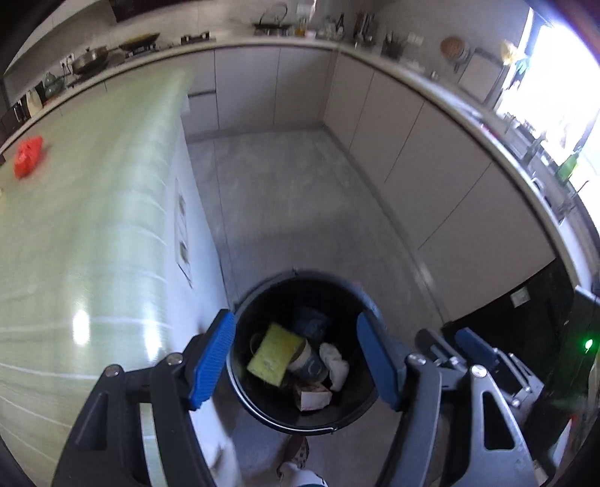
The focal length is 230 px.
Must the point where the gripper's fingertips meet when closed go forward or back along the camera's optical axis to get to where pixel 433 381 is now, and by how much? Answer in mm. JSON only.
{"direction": "back", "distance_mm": 73}

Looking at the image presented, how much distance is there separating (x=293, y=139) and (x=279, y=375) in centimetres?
169.6

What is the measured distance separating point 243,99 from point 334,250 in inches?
49.00

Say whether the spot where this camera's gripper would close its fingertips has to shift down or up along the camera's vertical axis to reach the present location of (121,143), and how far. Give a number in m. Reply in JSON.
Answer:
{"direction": "up", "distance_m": 0.159}

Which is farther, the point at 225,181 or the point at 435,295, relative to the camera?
the point at 225,181

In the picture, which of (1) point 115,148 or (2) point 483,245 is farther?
(2) point 483,245

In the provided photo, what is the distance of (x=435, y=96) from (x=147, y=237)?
3.663ft

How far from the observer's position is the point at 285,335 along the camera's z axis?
38.6 centimetres

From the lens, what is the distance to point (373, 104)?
3.496 feet

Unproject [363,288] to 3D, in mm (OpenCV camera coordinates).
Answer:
(347, 162, 1072)

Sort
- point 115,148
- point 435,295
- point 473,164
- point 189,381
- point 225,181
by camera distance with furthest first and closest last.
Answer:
1. point 225,181
2. point 435,295
3. point 473,164
4. point 115,148
5. point 189,381

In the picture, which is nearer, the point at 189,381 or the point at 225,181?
the point at 189,381

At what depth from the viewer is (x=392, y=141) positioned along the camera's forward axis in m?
1.050

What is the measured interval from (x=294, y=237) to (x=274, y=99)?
1.097 metres

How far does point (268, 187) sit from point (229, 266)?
0.564m

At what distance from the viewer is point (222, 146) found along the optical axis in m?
1.520

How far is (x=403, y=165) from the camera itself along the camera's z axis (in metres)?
1.040

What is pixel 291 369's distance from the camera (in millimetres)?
365

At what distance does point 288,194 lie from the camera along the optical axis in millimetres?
1322

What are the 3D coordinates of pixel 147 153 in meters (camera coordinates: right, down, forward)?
(-0.145, -0.102, 0.179)

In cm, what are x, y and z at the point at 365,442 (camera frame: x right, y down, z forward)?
(31.3, 80.5, 69.8)

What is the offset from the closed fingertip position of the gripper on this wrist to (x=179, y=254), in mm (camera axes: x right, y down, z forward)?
(-163, -36, 172)

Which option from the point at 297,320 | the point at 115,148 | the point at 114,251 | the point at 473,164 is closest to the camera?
the point at 114,251

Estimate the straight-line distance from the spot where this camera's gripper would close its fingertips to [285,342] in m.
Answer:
0.276

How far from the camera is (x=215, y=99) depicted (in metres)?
1.277

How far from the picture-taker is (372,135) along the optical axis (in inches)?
46.85

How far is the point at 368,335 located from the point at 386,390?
31 mm
